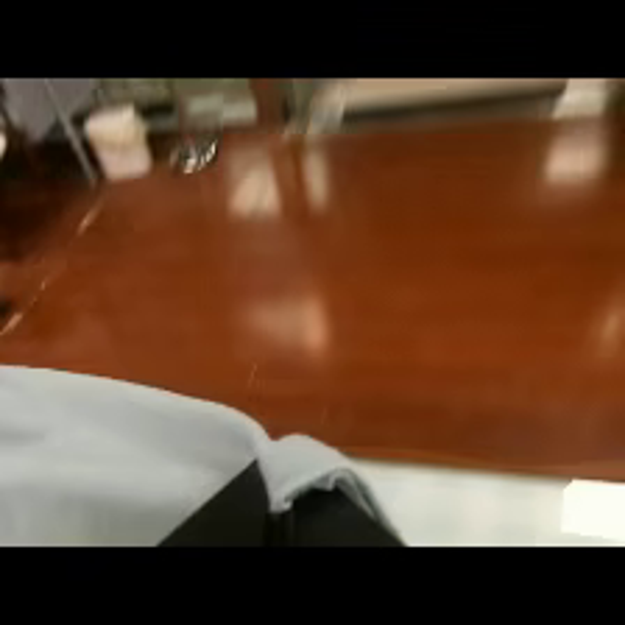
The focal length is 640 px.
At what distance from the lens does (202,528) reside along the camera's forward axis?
137 millimetres

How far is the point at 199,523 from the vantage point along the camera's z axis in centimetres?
14.1
